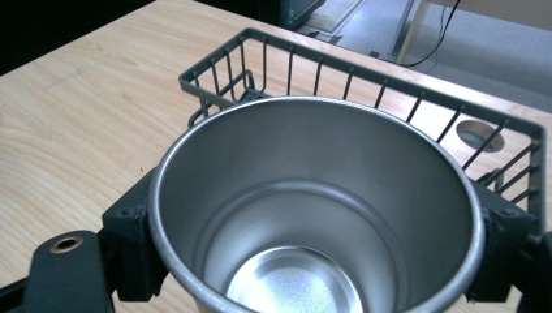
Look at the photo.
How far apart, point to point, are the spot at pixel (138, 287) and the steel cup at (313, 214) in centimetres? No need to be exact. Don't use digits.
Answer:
Seven centimetres
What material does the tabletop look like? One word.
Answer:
Wood
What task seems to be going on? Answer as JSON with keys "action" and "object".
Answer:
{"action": "gripping", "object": "metal cup"}
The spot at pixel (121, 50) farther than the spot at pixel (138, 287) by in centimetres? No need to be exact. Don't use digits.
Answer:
Thirty-four centimetres
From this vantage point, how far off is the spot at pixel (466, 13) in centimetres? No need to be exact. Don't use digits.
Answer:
One hundred eighty-five centimetres
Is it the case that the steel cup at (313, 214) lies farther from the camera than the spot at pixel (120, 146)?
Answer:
No
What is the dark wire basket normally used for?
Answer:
It is normally used for holding or storing items.
